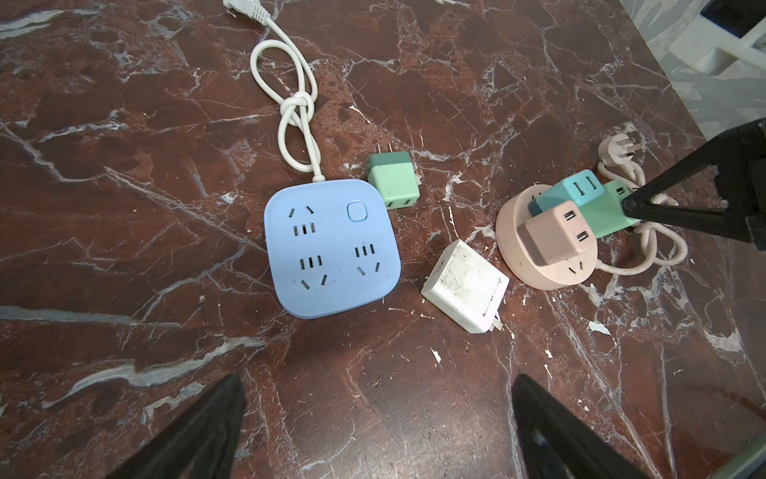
To keep the white plug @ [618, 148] from colliding with the blue square power strip, which sideways direction in the image should it not be moved, left or right?
Left
If the camera moved only as far as the blue square power strip is away, would it still fall short of the white plug?
Yes
A horizontal scan of the image sees the white plug before the white adapter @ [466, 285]. At which edge, right or left, does the scan finish?
Left
To correct an aim that landed on the white adapter when the blue square power strip was the target, which way in the image should it move, left or right?
Left
Does `assert z(the blue square power strip) <= z(the white plug)` pass, with z the distance along the camera's optical axis?
Yes
Zoomed in at the bottom of this image and scrolling up, which of the white plug or the white adapter comes into view first?
The white adapter
